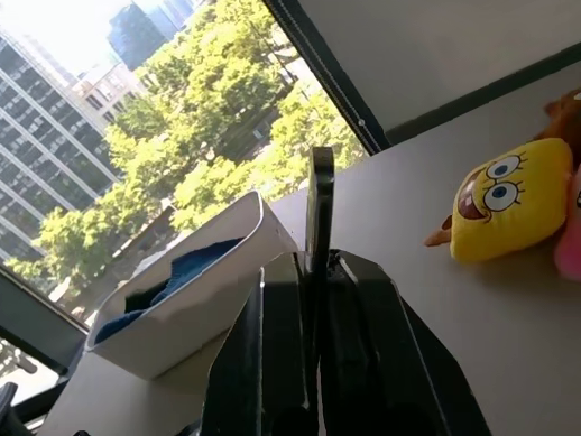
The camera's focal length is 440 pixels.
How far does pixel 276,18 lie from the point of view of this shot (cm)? Roughly 72.4 cm.
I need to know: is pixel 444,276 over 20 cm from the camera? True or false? true
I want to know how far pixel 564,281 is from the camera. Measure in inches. Its depth is about 12.0 in.
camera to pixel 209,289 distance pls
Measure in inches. I'd say 18.2 in.
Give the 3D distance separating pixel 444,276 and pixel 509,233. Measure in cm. Around 7.1 cm, point to point.
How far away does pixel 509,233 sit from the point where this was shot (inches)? About 12.6 in.
